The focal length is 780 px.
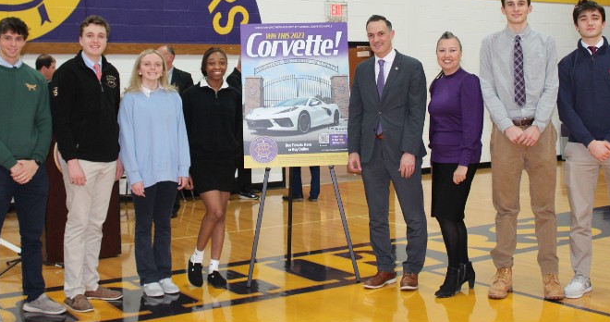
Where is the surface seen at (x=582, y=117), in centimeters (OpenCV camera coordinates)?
(154, -24, 436)

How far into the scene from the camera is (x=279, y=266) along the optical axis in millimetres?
5444

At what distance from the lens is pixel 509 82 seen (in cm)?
436

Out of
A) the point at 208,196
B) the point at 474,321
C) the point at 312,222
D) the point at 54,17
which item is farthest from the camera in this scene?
the point at 54,17

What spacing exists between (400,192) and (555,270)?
0.97 metres

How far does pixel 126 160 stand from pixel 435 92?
72.3 inches

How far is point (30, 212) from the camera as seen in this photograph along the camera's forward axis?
13.6ft

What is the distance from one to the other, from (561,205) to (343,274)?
3633 millimetres

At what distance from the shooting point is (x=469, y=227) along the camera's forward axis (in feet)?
22.5

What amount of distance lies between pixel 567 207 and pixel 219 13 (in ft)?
15.5

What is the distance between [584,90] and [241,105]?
2.11 m

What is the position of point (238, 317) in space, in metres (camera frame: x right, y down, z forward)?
(-0.35, 0.83, 4.17)

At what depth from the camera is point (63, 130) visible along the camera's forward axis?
421cm

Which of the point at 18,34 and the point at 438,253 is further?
the point at 438,253

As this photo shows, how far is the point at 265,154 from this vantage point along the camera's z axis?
5.04 metres

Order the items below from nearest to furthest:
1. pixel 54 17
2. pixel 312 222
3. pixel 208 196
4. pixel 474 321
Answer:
pixel 474 321, pixel 208 196, pixel 312 222, pixel 54 17

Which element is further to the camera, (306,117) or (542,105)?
(306,117)

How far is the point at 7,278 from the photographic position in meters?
5.29

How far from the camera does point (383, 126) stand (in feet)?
15.3

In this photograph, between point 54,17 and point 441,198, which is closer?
point 441,198

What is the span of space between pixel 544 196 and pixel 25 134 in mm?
2834

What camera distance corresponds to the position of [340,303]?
4.44 meters

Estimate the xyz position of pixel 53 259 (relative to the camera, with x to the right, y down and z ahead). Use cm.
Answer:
(-183, 72, 566)
